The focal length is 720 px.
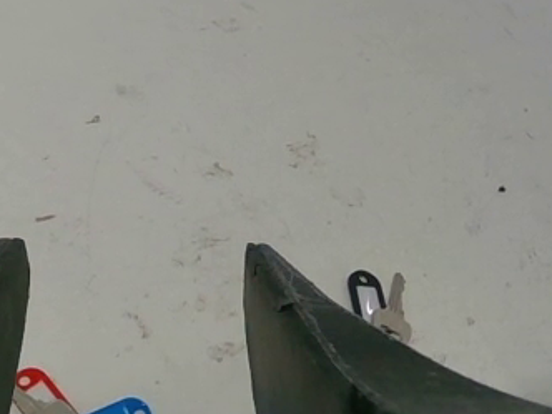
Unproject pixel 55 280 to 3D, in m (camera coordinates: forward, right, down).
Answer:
(0.419, -0.132, 0.044)

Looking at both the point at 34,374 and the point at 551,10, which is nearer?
the point at 34,374

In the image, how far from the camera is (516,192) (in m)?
0.558

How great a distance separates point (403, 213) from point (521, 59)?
232 millimetres

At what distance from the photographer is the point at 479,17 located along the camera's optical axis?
687 millimetres

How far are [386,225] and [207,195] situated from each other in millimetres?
124

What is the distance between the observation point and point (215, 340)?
1.390ft

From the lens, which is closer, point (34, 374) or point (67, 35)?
point (34, 374)

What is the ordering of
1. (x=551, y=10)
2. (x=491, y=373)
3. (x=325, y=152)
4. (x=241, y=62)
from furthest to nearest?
(x=551, y=10), (x=241, y=62), (x=325, y=152), (x=491, y=373)

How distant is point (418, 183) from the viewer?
54.0 cm

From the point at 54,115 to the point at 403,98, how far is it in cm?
27.6

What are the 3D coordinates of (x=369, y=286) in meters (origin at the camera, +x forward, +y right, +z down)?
(0.473, 0.057, 0.050)

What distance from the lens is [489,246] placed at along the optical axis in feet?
1.701

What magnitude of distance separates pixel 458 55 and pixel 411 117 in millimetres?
100

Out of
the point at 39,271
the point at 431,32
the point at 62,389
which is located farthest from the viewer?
the point at 431,32

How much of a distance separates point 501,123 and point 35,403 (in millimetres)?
416

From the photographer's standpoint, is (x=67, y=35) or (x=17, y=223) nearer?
(x=17, y=223)

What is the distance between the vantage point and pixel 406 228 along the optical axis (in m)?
0.510

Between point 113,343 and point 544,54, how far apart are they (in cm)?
47.3

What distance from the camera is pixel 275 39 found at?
0.603m

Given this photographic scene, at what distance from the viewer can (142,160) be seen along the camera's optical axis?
1.611 ft

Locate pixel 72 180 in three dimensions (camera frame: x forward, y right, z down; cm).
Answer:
(46.6, -13.6, -1.8)

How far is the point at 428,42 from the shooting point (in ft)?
2.120
